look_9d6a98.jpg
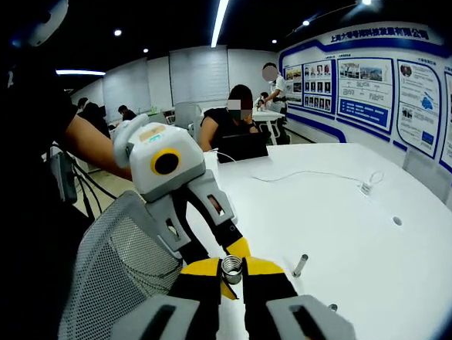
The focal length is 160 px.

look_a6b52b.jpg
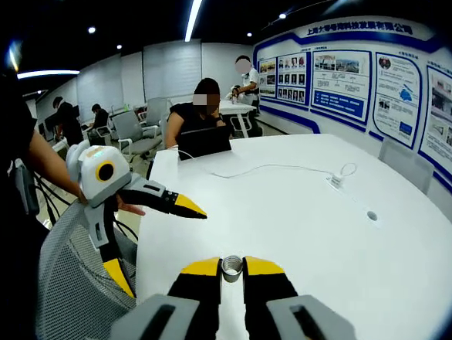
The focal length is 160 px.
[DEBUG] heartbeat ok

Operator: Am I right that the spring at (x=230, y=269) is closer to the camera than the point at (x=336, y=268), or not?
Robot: yes
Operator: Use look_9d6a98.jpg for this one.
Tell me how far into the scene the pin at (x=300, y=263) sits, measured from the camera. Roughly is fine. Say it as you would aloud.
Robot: twenty-one centimetres
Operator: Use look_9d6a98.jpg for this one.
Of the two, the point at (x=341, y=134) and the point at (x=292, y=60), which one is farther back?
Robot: the point at (x=292, y=60)
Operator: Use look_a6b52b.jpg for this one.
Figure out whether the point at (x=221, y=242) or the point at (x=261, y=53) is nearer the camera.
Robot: the point at (x=221, y=242)
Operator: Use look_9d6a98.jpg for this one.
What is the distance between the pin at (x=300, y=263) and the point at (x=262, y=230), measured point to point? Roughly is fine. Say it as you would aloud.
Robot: fourteen centimetres
